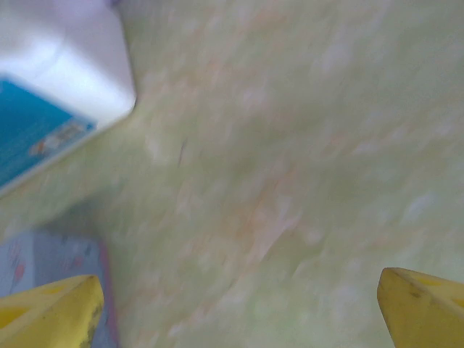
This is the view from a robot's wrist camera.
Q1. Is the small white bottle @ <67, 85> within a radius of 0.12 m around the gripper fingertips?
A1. no

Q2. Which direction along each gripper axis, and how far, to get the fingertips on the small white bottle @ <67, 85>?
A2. 0.158 m to the left, then 0.038 m up, then 0.203 m forward

